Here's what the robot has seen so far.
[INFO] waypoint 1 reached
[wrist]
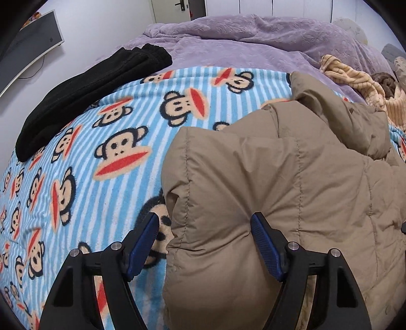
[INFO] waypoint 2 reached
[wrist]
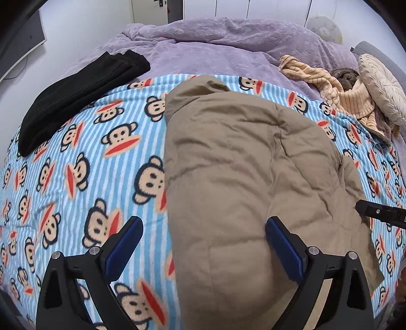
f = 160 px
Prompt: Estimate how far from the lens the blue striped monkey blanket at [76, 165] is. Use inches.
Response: 8.6 in

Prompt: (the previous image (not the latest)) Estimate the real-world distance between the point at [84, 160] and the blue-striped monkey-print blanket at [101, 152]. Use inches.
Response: 1.1 in

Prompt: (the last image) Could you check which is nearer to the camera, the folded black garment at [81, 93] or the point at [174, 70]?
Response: The folded black garment at [81, 93]

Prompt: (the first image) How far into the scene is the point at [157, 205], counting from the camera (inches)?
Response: 5.3 in

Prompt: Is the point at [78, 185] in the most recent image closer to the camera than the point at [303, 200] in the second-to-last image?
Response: Nope

